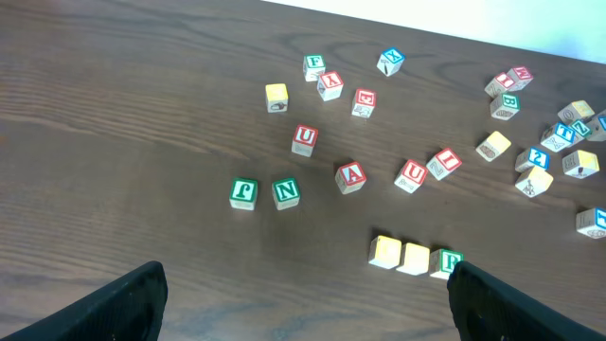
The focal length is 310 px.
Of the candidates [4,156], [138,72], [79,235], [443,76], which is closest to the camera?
[79,235]

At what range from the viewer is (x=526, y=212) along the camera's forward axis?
0.45 metres

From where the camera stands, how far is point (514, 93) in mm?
556

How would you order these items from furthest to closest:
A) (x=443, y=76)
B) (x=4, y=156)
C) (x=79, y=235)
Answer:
(x=443, y=76) → (x=4, y=156) → (x=79, y=235)

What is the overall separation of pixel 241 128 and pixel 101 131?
19.6 centimetres

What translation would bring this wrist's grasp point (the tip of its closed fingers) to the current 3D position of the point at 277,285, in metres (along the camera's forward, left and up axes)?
(0.273, 0.031, -0.104)

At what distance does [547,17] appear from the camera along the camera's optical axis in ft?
1.83

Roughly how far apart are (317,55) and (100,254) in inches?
17.37

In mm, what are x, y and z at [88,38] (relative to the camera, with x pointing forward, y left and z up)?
(505, 359, 220)

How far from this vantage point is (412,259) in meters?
0.37

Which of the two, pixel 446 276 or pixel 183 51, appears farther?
pixel 183 51

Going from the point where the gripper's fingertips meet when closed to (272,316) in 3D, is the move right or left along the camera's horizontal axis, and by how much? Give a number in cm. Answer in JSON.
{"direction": "left", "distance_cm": 3.7}

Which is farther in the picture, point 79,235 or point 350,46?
point 350,46

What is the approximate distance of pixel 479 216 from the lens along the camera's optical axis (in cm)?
43.8

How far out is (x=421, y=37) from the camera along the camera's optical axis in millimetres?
596

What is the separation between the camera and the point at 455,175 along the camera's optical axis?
0.46 m

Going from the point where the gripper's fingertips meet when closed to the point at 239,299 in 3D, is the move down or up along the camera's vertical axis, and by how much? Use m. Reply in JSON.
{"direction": "down", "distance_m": 0.116}

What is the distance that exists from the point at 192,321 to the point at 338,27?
0.54 meters

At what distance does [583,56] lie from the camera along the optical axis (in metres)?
0.61

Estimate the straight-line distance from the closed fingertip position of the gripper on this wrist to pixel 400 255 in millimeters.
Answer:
308

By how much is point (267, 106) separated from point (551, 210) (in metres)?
0.46

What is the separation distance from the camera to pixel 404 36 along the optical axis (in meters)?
0.59

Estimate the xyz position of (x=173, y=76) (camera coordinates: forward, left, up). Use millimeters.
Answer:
(489, 209, 151)

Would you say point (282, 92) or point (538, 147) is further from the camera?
point (538, 147)

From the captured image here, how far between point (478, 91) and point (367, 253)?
14.59 inches

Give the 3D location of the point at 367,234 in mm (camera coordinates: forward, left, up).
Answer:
(409, -83, -84)

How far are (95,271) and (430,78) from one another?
580 mm
